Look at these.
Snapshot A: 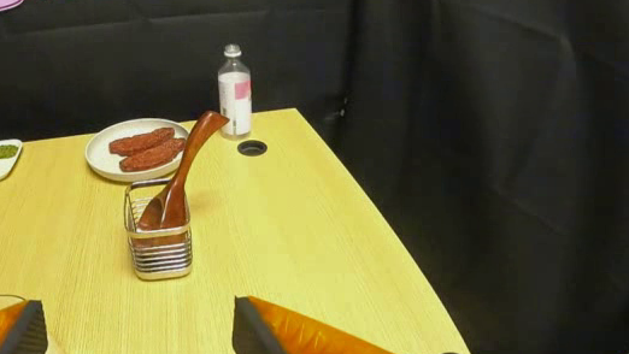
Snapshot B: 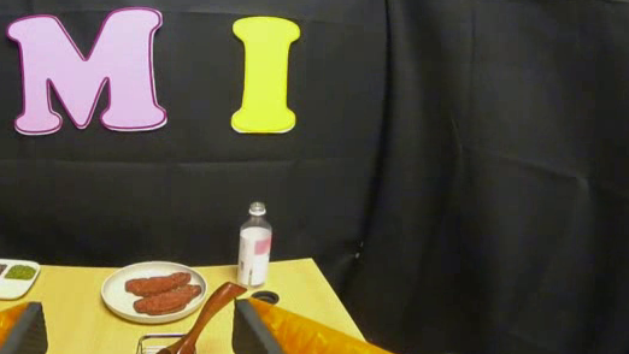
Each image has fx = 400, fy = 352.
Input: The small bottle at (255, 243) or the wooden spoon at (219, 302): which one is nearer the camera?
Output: The wooden spoon
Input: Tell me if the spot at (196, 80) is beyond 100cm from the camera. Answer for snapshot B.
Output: No
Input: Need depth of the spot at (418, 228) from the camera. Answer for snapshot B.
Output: 99.3cm
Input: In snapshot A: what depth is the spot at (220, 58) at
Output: 87.7cm
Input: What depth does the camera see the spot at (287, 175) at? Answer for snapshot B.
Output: 98.0cm
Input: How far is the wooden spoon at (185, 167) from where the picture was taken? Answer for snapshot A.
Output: 44.7cm
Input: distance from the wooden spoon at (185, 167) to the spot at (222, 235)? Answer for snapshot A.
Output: 12.9cm
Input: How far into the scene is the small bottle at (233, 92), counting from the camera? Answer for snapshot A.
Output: 67.8cm
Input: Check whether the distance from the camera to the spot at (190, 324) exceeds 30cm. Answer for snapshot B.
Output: Yes
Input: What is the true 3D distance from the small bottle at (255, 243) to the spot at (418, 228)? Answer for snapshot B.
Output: 48.3cm
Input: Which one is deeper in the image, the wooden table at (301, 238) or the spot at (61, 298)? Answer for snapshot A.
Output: The wooden table at (301, 238)
